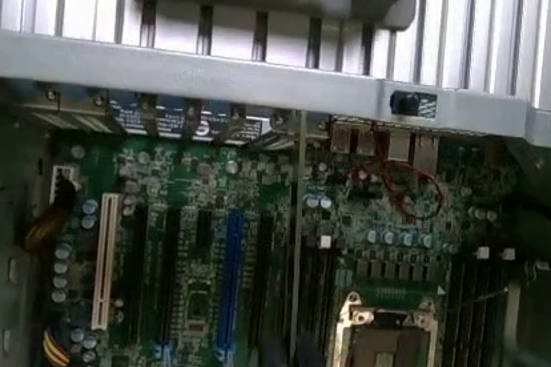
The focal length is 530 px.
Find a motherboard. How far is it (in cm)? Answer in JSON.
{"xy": [176, 271], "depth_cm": 34.5}
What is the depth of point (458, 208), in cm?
37.5
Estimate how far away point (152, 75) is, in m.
0.193
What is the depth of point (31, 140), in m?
0.291
